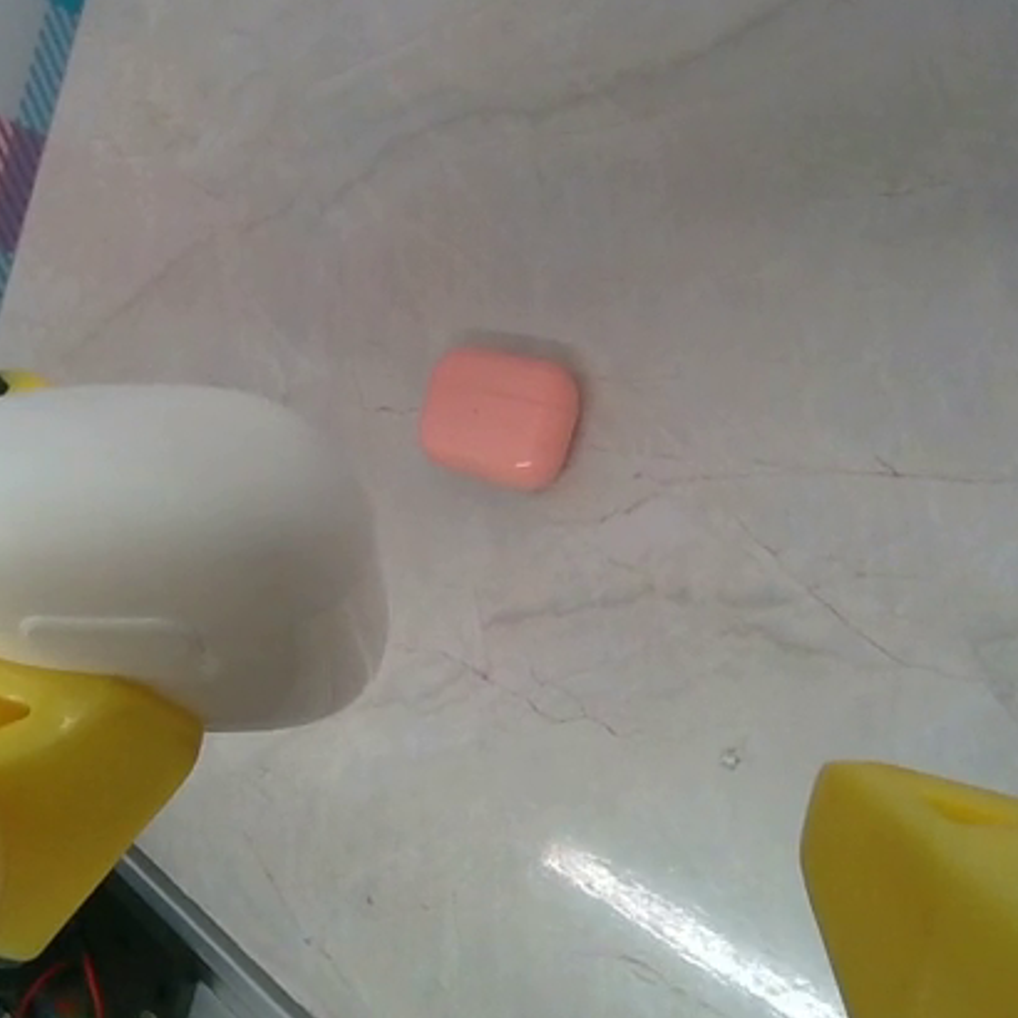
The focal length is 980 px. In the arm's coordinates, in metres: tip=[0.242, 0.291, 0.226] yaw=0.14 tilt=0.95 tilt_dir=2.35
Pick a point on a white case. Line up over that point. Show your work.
White case: at (147, 554)
Where the gripper would land: (922, 740)
Offset right in the image ≈ -0.006 m
Offset up in the image ≈ 0.023 m
Image right, in the arm's axes = (cos(yaw), sin(yaw)) = (cos(0.14), sin(0.14)) = (0.990, 0.140)
Image up, in the arm's axes = (-sin(yaw), cos(yaw)) = (-0.140, 0.990)
Move = offset right × image right + offset up × image up = -0.006 × (0.990, 0.140) + 0.023 × (-0.140, 0.990) = (-0.009, 0.022) m
Target = tip + move = (0.242, 0.291) + (-0.009, 0.022) = (0.233, 0.313) m
Length of the move = √((-0.009)² + 0.022²) = 0.024 m
Lined up to begin with (within 0.02 m)? 0.024 ≥ 0.02, so no
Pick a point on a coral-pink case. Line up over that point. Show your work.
Coral-pink case: at (497, 410)
Where the gripper would land: (922, 740)
Offset right in the image ≈ -0.111 m
Offset up in the image ≈ 0.107 m
Image right, in the arm's axes = (cos(yaw), sin(yaw)) = (cos(0.14), sin(0.14)) = (0.990, 0.140)
Image up, in the arm's axes = (-sin(yaw), cos(yaw)) = (-0.140, 0.990)
Move = offset right × image right + offset up × image up = -0.111 × (0.990, 0.140) + 0.107 × (-0.140, 0.990) = (-0.125, 0.090) m
Target = tip + move = (0.242, 0.291) + (-0.125, 0.090) = (0.117, 0.381) m
Length of the move = √((-0.125)² + 0.090²) = 0.154 m
Lined up to begin with (within 0.02 m)? 0.154 ≥ 0.02, so no
